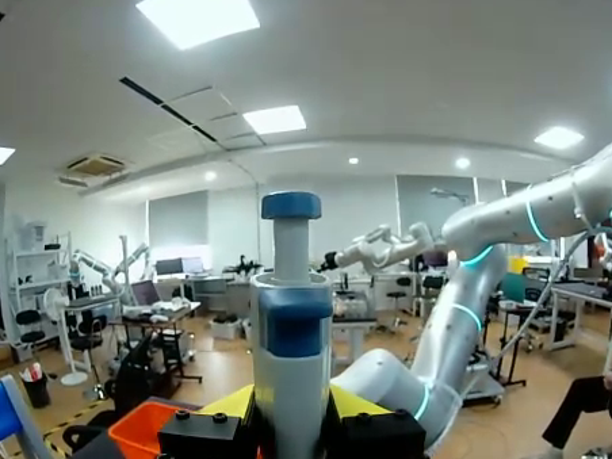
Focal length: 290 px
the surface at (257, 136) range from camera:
11.3 ft
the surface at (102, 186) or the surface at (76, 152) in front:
the surface at (76, 152)
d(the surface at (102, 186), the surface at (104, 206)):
3.2 ft
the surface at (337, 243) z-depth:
16.5 ft
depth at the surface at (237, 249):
17.3 ft
